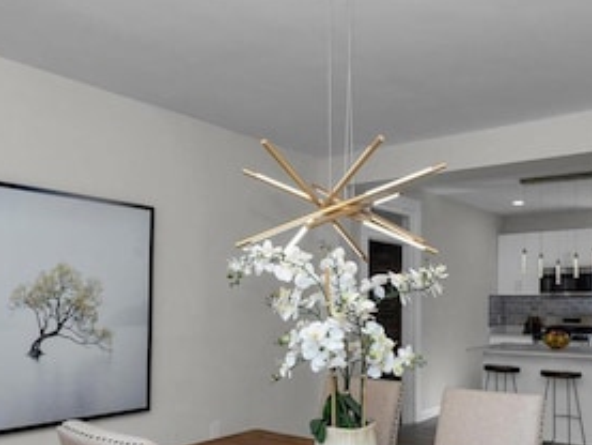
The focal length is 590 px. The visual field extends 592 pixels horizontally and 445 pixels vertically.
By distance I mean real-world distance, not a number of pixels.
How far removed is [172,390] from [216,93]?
1805 mm

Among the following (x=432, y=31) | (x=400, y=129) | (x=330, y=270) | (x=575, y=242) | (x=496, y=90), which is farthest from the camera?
(x=575, y=242)

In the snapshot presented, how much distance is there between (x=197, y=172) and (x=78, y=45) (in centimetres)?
118

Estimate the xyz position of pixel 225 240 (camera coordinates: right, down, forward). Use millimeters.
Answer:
(-442, 147, 4240)

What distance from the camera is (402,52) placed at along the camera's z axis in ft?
9.45

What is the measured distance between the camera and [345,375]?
183 centimetres

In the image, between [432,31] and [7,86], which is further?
[7,86]

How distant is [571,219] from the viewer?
706cm

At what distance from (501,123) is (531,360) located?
95.2 inches

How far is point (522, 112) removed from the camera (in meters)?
3.57

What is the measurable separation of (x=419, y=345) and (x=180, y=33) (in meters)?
4.09

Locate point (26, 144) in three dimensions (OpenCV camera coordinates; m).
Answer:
(-1.30, -0.36, 3.39)

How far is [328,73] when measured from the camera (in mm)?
3224

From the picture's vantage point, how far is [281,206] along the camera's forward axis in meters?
4.57

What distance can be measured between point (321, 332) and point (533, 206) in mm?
5938

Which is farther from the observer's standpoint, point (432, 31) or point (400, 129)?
point (400, 129)

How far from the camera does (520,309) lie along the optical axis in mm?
7215

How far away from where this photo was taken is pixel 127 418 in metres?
3.56

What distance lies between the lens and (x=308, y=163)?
16.2 ft

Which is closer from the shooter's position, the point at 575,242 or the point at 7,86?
the point at 7,86

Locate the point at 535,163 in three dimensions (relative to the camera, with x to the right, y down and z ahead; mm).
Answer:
(1595, -394, 3789)

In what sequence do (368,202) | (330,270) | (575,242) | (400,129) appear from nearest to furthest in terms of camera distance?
(330,270)
(368,202)
(400,129)
(575,242)

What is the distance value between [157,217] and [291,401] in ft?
5.66
